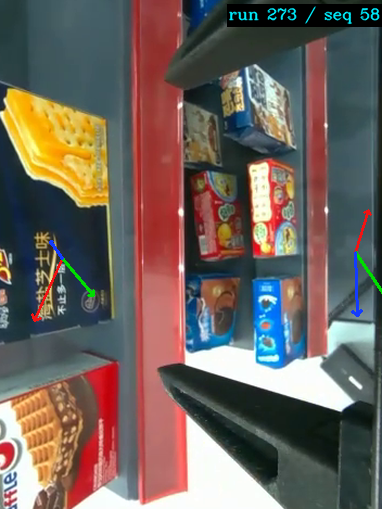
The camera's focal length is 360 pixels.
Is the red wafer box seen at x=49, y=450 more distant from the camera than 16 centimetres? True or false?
True

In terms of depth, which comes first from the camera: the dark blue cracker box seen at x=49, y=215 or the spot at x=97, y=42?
The dark blue cracker box seen at x=49, y=215

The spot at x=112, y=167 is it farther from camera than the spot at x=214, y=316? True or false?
False

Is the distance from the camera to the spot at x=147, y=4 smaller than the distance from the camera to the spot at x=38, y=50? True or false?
True

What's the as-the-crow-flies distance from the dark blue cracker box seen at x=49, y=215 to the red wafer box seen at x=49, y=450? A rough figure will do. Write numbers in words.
Fifteen centimetres

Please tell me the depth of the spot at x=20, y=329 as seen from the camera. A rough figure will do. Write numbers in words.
Twenty-two centimetres

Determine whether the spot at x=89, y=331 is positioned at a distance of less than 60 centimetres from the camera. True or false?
True

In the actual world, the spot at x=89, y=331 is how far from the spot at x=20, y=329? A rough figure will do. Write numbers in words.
Eight centimetres

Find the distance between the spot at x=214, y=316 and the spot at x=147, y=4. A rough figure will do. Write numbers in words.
Forty-five centimetres

